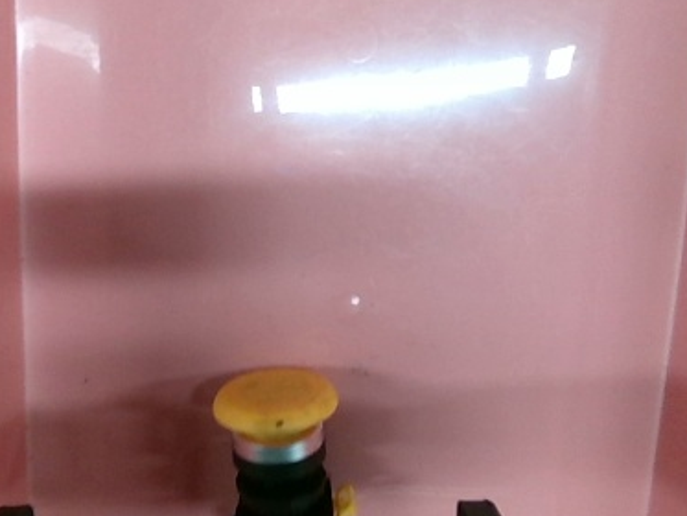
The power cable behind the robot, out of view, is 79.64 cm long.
Question: Are the camera and the spot near (282, 515) separated by more than 30 centimeters? (Y/N)
Answer: N

Question: Camera-to-point (643, 456) range?
Answer: 25.0 centimeters

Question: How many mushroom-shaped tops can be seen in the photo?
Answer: Just one.

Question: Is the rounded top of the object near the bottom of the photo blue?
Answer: No, it's yellow.

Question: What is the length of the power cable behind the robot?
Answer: The power cable behind the robot is 79.64 cm long.

Question: Not the pixel distance, the real one: how far is the spot near (282, 515) from point (428, 340)?
Answer: 7.3 centimeters

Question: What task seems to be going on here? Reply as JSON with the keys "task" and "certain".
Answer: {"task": "possibly picking up or pressing the object with the rounded top", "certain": false}

